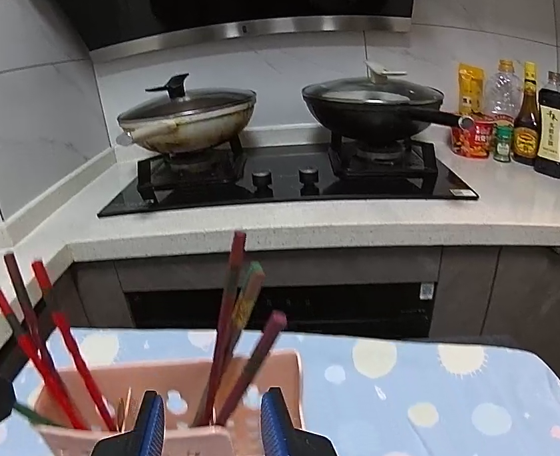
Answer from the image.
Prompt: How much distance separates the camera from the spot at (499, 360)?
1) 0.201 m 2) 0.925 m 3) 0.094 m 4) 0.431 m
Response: 4) 0.431 m

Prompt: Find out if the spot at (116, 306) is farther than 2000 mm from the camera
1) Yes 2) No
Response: 2) No

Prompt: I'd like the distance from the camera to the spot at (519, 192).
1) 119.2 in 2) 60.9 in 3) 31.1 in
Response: 3) 31.1 in

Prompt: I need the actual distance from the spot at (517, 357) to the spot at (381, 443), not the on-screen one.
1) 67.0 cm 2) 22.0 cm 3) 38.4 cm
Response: 2) 22.0 cm

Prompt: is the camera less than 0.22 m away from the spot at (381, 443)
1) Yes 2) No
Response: 2) No

